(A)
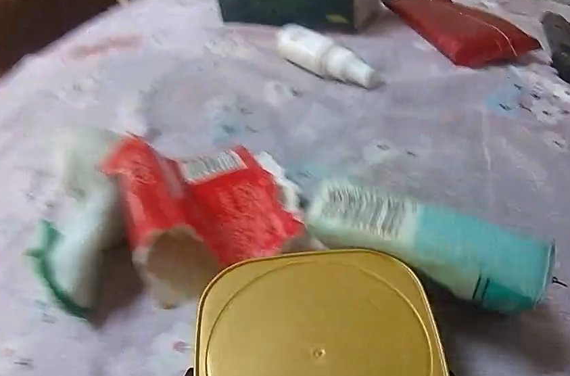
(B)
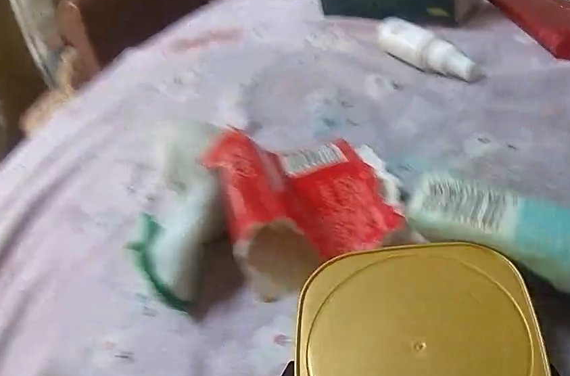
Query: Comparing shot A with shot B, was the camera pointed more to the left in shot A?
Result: no
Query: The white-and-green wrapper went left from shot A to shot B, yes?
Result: no
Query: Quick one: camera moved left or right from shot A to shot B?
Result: left
